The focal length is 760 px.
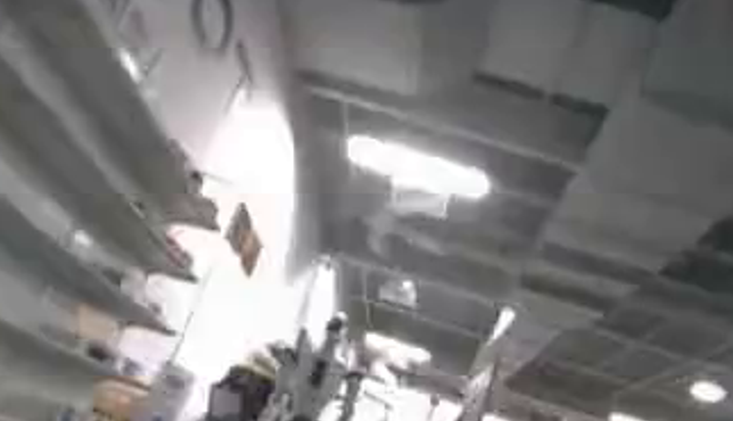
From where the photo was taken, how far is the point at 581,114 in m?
5.992

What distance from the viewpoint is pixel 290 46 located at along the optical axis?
5.909 metres

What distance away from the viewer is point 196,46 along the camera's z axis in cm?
418.5

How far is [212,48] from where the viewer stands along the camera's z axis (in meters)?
4.420

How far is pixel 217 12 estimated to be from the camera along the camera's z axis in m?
4.348

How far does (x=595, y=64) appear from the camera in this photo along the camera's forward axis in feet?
16.559

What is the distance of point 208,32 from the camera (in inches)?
168.50
